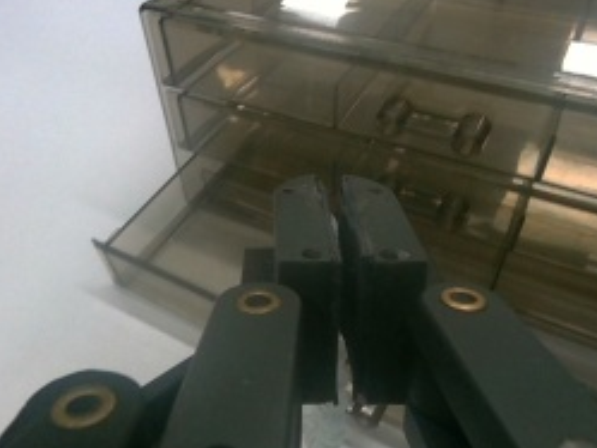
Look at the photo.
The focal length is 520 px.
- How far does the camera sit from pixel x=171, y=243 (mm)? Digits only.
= 248
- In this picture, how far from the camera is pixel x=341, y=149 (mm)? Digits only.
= 196
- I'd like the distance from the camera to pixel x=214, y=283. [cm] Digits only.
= 23.2
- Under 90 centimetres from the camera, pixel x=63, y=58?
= Yep
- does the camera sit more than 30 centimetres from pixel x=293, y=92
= Nope
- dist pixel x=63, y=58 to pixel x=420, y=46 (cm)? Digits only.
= 31.3
